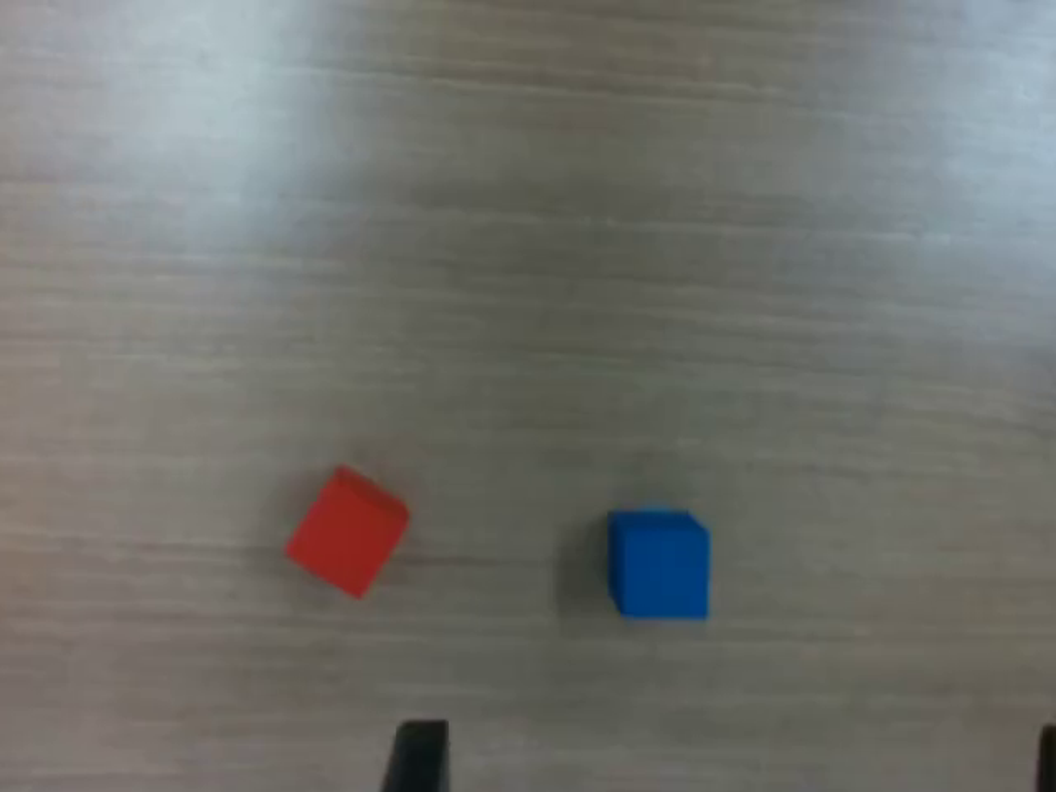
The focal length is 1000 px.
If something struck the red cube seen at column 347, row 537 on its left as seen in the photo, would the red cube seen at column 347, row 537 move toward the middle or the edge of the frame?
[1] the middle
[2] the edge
[1]
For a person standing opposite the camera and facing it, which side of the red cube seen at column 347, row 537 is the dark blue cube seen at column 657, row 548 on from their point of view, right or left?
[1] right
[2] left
[2]
